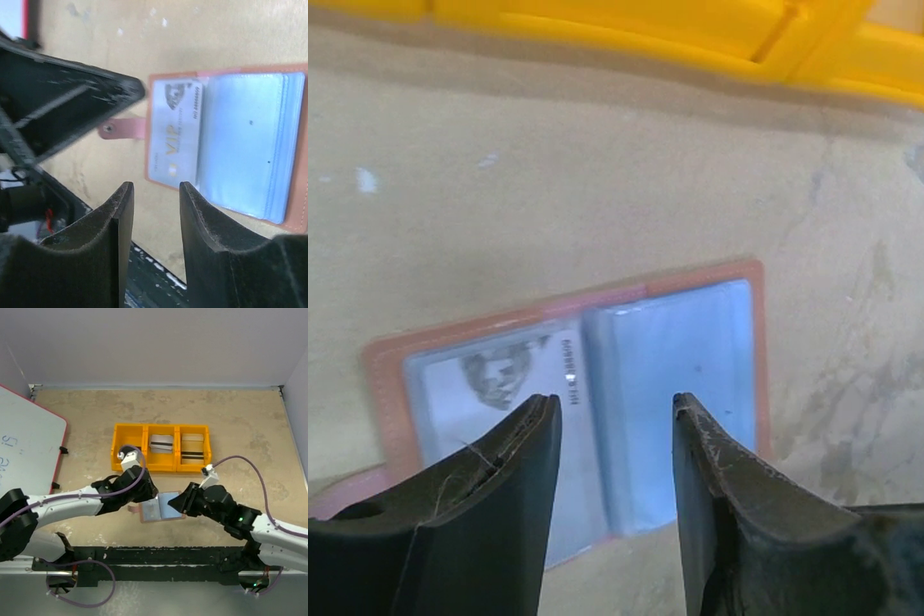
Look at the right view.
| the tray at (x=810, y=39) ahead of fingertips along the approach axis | 10.7 cm |
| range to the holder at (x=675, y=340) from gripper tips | 7.7 cm |
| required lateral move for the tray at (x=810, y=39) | right |
